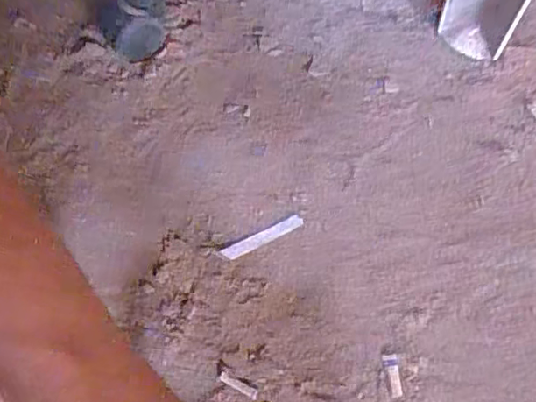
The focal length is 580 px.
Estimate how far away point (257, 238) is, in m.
0.51
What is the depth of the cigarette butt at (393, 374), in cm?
46.4
